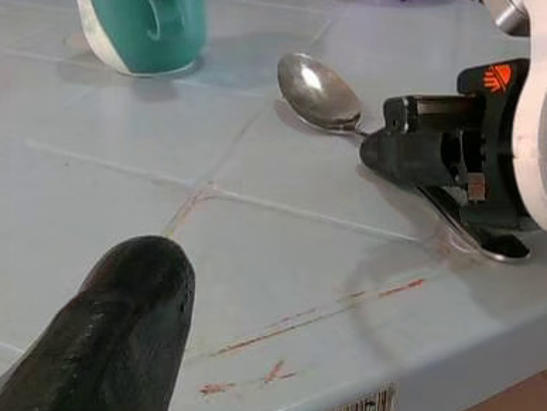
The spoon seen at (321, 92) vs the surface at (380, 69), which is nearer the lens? The spoon seen at (321, 92) is closer to the camera.
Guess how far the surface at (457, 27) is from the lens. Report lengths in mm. It's about 491mm away.
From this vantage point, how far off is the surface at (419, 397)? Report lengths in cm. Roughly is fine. About 18cm from the camera.
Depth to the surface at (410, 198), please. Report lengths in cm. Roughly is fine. 25cm or so.
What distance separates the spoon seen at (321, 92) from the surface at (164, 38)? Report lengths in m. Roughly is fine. I get 0.11m.
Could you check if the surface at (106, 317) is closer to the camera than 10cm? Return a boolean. True
